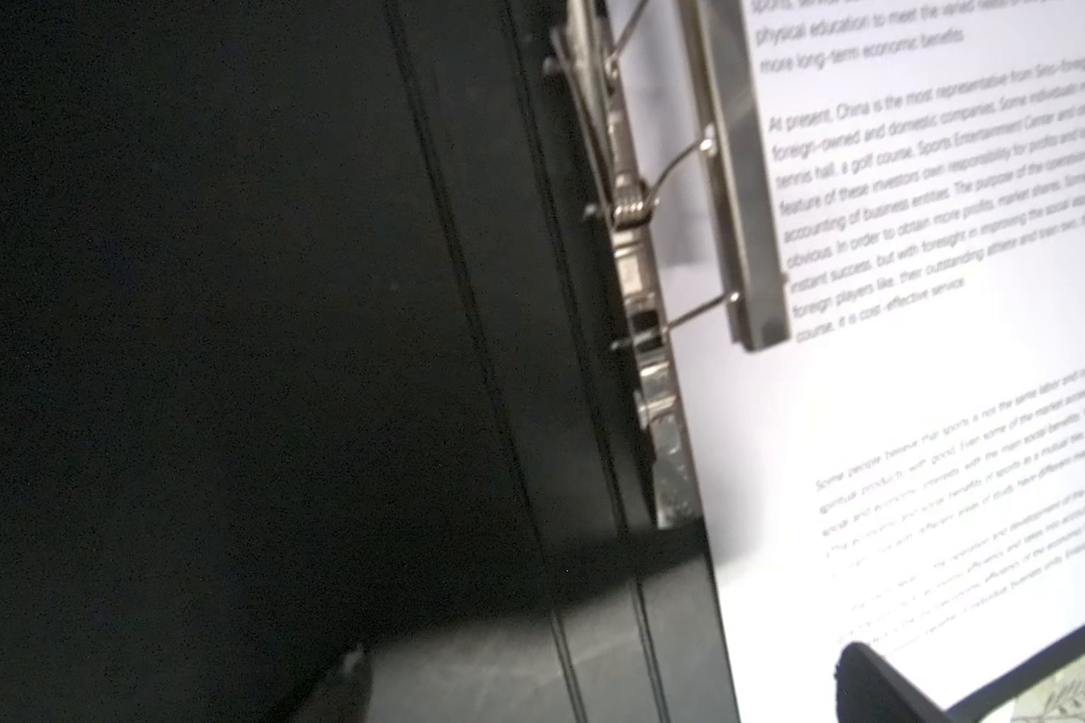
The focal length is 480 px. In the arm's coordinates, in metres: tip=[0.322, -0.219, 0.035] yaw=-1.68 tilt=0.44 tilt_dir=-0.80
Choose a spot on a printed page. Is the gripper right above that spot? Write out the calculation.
Printed page: at (967, 465)
Going straight down, the gripper lands at: (576, 625)
Offset right in the image ≈ 0.117 m
Offset up in the image ≈ 0.027 m
Image right, in the arm's axes = (cos(yaw), sin(yaw)) = (cos(-1.68), sin(-1.68)) = (-0.109, -0.994)
Image up, in the arm's axes = (-sin(yaw), cos(yaw)) = (0.994, -0.109)
Move = offset right * image right + offset up * image up = 0.117 * (-0.109, -0.994) + 0.027 * (0.994, -0.109) = (0.014, -0.119) m
Target = tip + move = (0.322, -0.219) + (0.014, -0.119) = (0.336, -0.338) m
Distance to move = sqrt(0.014^2 + (-0.119)^2) = 0.120 m
Lined up (within 0.02 m)? 0.120 >= 0.02, so no
